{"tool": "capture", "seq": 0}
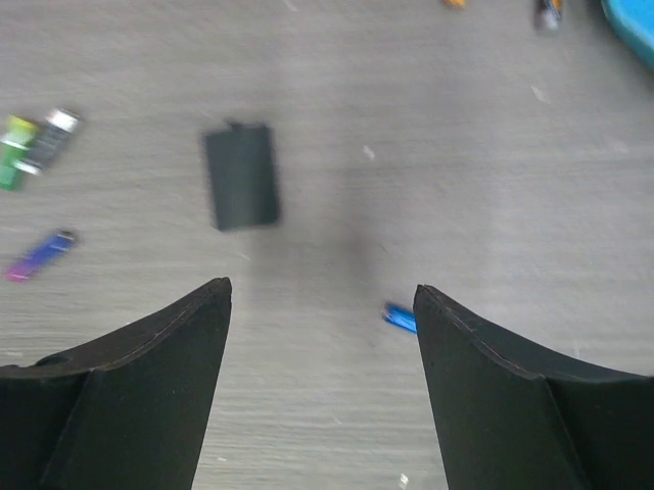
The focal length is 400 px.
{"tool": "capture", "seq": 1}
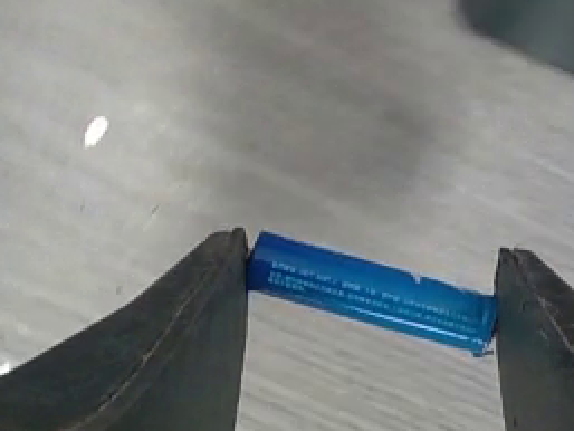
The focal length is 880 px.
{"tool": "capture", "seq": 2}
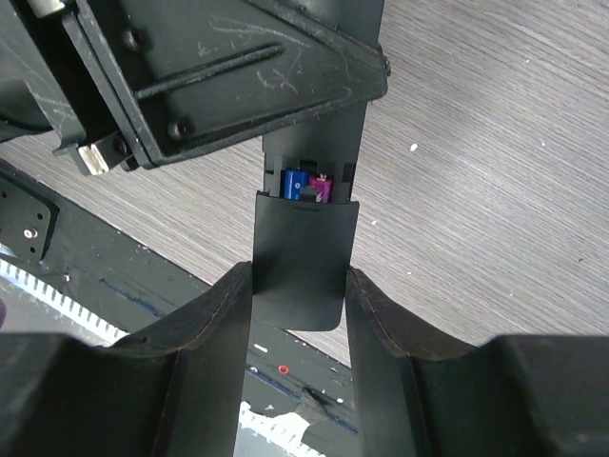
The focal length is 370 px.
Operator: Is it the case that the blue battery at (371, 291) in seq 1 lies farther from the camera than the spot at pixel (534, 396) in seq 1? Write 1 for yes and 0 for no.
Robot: 1
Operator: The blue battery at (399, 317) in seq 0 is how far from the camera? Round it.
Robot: 22cm
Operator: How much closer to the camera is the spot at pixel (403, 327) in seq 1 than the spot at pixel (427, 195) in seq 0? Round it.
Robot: 8cm
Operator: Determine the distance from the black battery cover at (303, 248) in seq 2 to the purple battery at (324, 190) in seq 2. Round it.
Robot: 2cm
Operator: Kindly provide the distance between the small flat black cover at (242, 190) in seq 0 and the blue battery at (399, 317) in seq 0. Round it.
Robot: 11cm
